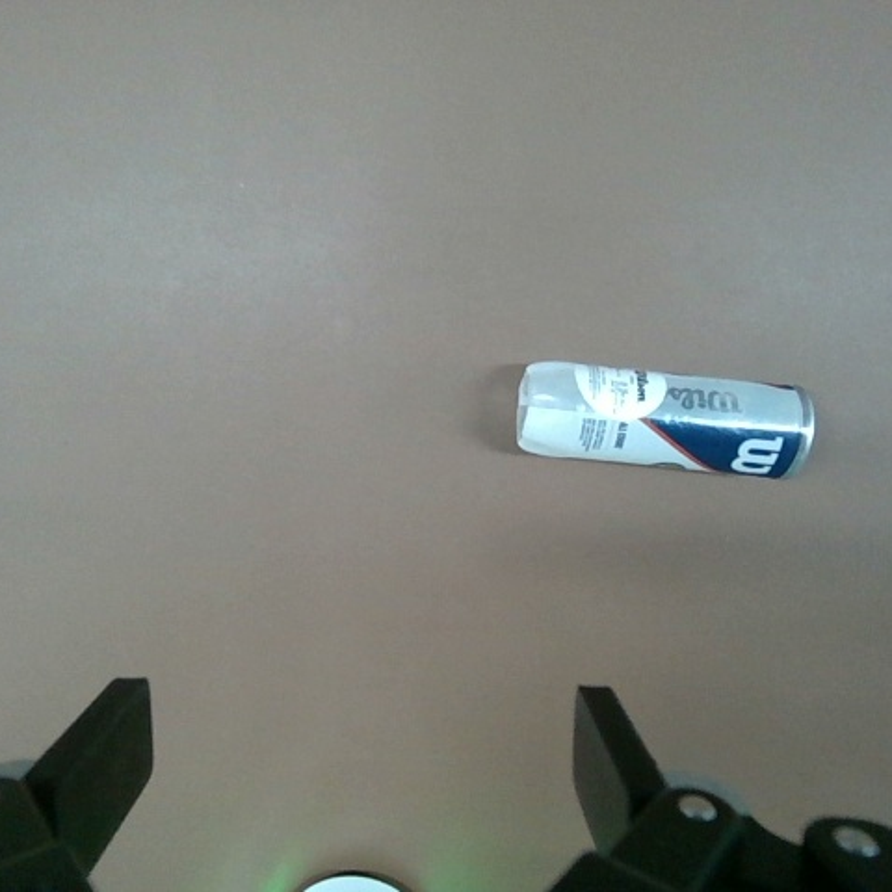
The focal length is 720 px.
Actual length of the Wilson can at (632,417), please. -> close to 21.9 cm
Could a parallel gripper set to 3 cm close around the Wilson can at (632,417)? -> no
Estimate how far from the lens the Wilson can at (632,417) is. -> Around 53.6 cm.
